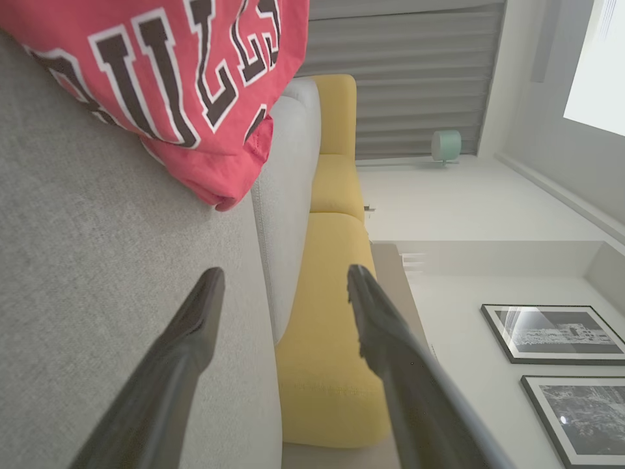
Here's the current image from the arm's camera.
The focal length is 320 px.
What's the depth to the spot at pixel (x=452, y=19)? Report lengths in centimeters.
roughly 324.8 cm

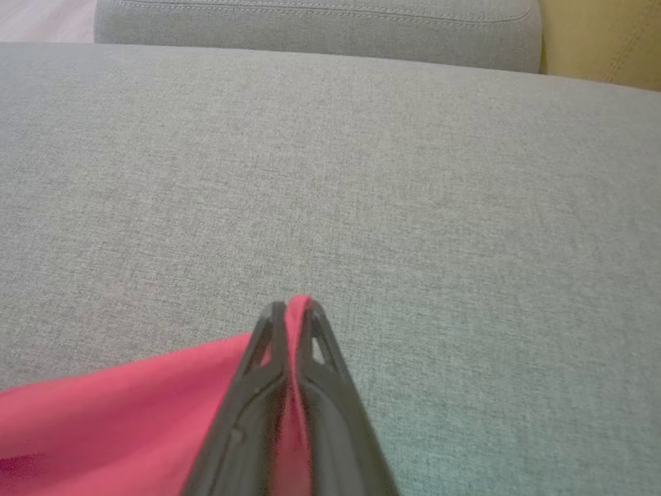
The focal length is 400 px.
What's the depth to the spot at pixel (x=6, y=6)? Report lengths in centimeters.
roughly 120.6 cm

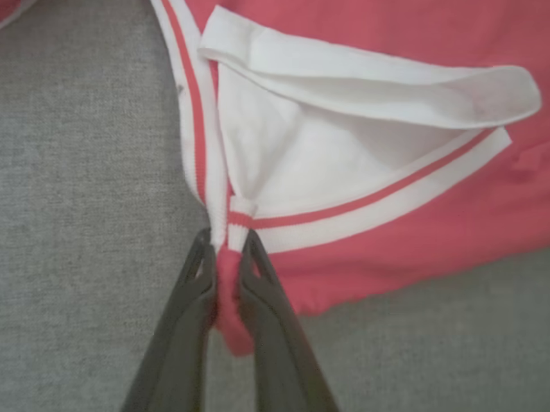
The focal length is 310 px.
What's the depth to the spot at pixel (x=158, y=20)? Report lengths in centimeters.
roughly 14.0 cm

